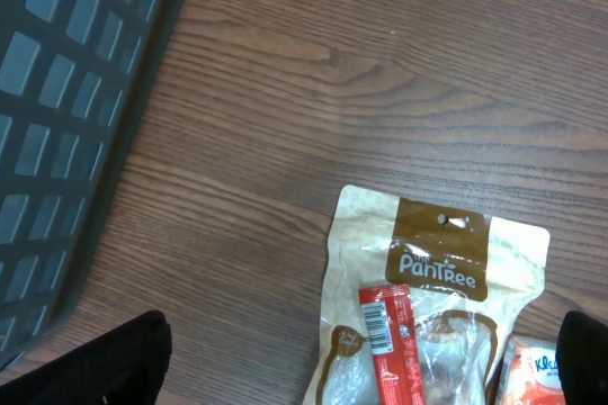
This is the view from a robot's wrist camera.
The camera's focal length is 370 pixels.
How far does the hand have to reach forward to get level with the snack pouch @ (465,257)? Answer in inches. 5.7 inches.
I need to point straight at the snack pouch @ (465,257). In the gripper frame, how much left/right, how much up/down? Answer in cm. Right: 7.6 centimeters, down: 7.5 centimeters.
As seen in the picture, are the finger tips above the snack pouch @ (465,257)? No.
